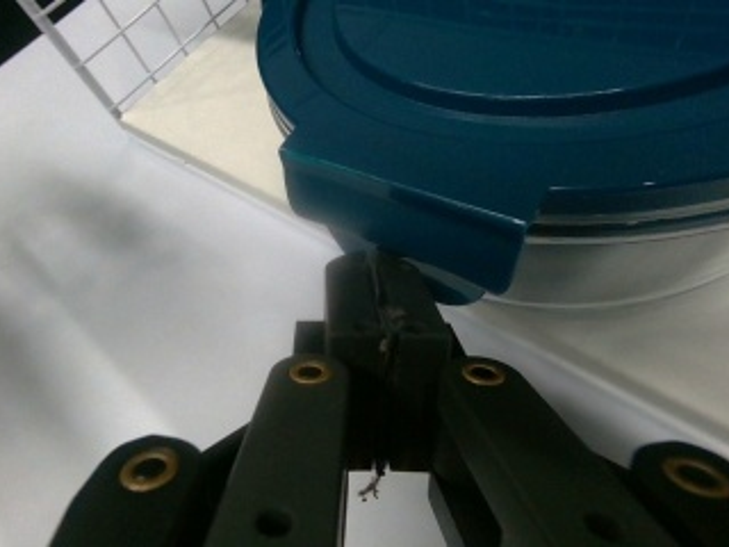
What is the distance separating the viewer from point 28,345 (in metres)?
0.196

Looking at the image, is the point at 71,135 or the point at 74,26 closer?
the point at 71,135

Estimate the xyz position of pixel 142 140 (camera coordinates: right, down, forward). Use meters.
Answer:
(-0.121, -0.072, 0.258)

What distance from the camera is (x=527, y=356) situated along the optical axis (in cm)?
14.8

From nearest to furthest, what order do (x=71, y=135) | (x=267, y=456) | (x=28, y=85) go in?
1. (x=267, y=456)
2. (x=71, y=135)
3. (x=28, y=85)

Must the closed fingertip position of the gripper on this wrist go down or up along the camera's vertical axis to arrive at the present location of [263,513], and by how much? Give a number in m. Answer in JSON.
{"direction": "down", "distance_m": 0.017}

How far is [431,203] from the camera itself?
0.079 m

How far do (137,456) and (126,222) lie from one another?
0.193m

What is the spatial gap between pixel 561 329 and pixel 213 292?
123mm

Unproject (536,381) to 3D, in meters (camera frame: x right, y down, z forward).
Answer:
(0.048, 0.030, 0.144)

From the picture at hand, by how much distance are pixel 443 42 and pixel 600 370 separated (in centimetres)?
9.1

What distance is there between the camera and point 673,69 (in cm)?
9.7

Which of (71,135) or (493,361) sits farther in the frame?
(71,135)

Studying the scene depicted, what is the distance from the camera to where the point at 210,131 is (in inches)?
8.80

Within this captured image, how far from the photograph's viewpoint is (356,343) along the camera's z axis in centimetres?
7.6

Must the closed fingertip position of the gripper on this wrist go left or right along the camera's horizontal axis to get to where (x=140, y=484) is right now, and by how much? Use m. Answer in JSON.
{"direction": "left", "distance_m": 0.023}

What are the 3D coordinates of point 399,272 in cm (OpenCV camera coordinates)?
(0.6, 0.0, 8.9)

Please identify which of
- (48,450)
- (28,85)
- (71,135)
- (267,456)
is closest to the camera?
(267,456)

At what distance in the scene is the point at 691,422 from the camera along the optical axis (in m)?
0.125

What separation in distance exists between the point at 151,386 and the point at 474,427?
14.2 centimetres

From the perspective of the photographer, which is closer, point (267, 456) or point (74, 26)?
point (267, 456)

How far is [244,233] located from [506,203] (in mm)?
146

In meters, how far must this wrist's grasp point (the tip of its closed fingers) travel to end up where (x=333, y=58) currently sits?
0.057

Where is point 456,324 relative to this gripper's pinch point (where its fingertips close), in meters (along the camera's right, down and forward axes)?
(0.030, 0.010, 0.045)

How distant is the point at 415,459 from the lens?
0.270 feet

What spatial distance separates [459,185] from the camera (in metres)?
0.079

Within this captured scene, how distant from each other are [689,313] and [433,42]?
9.4 cm
